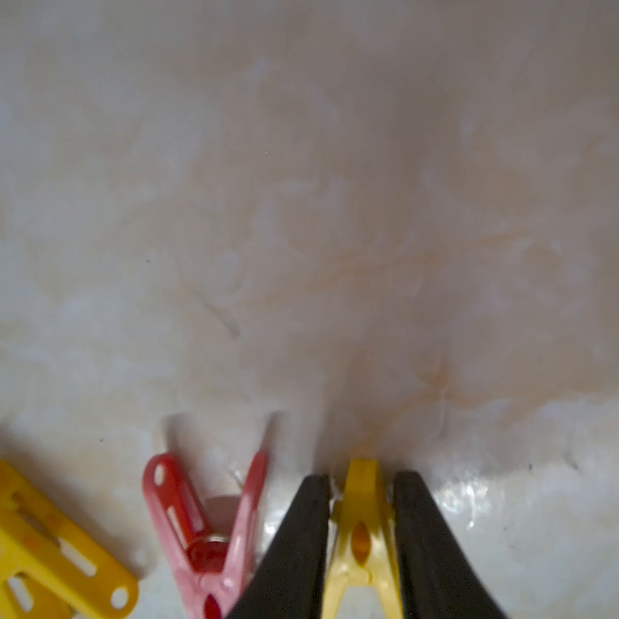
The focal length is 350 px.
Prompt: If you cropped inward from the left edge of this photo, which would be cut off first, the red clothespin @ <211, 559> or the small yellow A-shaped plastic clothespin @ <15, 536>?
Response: the small yellow A-shaped plastic clothespin

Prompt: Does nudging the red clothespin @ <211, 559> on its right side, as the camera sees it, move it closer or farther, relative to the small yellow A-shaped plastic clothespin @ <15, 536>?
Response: closer

